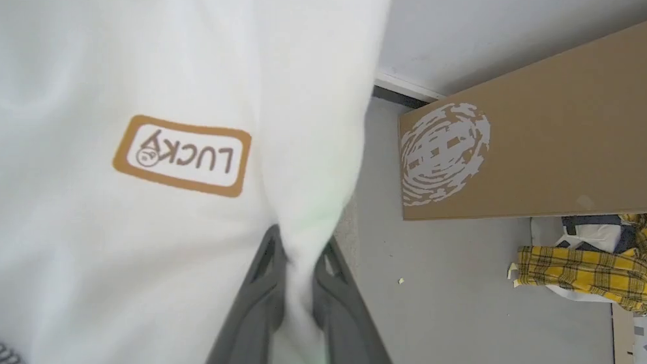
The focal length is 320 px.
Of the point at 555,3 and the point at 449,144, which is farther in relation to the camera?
the point at 449,144

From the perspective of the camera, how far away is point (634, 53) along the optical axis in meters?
0.447

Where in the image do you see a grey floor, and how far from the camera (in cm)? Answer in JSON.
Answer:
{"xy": [471, 325], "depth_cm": 80.9}

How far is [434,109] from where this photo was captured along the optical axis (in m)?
0.701

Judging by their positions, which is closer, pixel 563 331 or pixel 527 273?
pixel 527 273

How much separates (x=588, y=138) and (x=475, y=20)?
0.782ft

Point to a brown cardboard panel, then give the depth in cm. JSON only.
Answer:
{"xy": [568, 135], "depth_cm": 50.1}

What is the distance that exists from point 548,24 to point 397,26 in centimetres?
23.6

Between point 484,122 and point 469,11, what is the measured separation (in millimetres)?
203

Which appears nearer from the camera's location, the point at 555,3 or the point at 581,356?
the point at 555,3

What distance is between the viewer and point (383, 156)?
28.89 inches

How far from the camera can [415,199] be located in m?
0.709

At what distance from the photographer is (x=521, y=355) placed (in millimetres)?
914

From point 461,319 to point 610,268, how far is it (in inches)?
15.38

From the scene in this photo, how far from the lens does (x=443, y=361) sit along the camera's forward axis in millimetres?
739

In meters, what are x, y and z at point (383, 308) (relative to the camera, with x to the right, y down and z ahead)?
(0.121, 0.261, 0.658)

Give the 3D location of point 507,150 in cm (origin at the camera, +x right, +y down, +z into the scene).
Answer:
(31.3, -5.3, 57.2)

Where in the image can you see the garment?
(79, 220)

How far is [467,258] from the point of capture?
0.837 m

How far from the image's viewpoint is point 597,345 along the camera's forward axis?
119.6 cm
